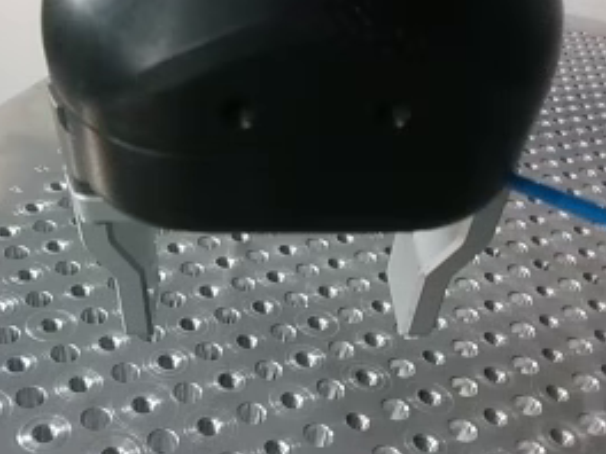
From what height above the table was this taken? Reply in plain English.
The camera is at 15.0 cm.
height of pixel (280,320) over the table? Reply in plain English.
It's 0.0 cm up.
